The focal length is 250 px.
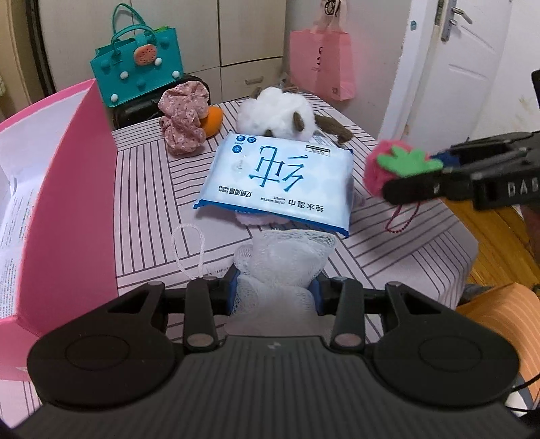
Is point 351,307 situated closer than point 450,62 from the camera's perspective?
Yes

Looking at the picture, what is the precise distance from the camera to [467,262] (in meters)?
0.201

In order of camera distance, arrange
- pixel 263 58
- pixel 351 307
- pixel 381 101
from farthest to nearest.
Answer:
1. pixel 263 58
2. pixel 381 101
3. pixel 351 307

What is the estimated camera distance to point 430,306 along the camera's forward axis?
0.241ft

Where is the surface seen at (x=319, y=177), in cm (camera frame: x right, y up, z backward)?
(3.8, 2.5, -20.0)

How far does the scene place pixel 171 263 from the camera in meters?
0.193

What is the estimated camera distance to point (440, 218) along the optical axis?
0.795 feet

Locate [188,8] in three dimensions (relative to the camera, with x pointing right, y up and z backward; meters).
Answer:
(-0.328, 0.782, -0.711)

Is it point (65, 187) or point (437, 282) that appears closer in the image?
point (65, 187)

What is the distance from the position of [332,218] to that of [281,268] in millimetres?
77

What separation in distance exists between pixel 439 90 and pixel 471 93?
0.382m

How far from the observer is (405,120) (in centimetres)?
83.2

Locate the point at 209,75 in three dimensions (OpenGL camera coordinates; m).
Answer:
(-0.281, 0.594, -0.992)

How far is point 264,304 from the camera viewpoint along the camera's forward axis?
0.110m

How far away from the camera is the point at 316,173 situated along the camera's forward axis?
20.2 cm

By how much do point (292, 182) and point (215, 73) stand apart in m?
1.031

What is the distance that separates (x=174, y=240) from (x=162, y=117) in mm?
170

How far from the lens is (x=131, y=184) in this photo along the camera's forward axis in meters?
0.253

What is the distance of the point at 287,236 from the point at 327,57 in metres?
0.903

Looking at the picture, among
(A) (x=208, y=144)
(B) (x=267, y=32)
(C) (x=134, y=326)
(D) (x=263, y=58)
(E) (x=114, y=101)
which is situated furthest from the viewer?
(D) (x=263, y=58)

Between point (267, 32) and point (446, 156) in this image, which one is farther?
point (267, 32)

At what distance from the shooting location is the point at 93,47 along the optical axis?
1.950 ft

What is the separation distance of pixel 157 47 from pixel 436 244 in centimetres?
88.2
